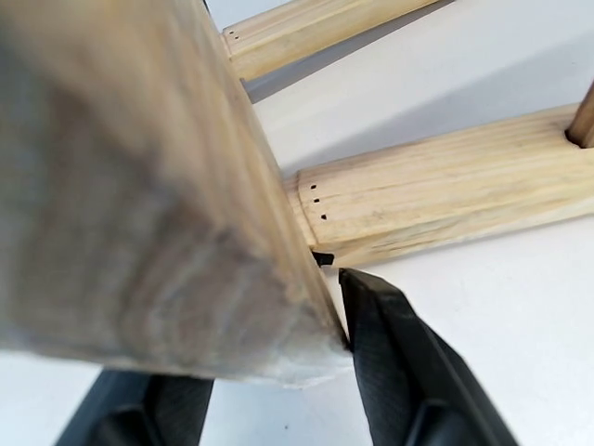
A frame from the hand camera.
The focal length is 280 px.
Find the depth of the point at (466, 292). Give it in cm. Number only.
11.0

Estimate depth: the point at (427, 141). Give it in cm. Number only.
12.1

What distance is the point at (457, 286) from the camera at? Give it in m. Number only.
0.111

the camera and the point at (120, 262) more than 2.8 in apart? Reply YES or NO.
NO

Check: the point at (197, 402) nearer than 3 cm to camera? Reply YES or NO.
NO

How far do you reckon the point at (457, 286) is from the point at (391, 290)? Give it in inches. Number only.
2.2

